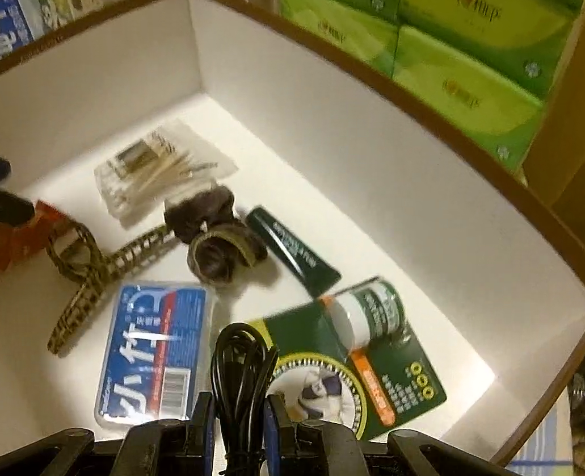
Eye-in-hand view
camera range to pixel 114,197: 11 in
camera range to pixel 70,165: 13 in
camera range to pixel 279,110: 12 in
